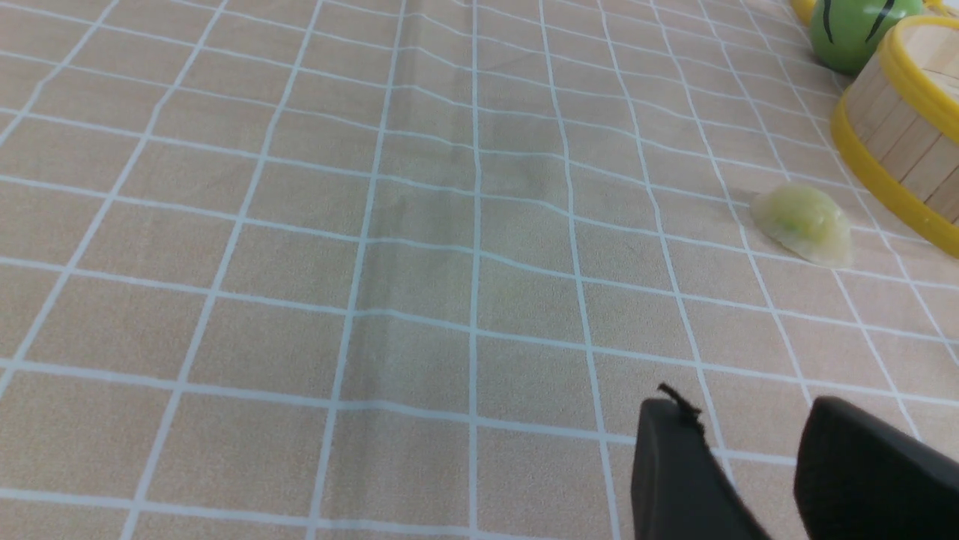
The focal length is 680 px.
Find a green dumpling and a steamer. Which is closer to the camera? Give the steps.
Green dumpling: at (803, 223), depth ≈ 35.2 cm
Steamer: at (900, 128), depth ≈ 40.6 cm
Depths: 35.2 < 40.6
Closer to the camera: green dumpling
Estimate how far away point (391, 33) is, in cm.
39.8
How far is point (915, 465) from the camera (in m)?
0.09
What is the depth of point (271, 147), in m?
0.30
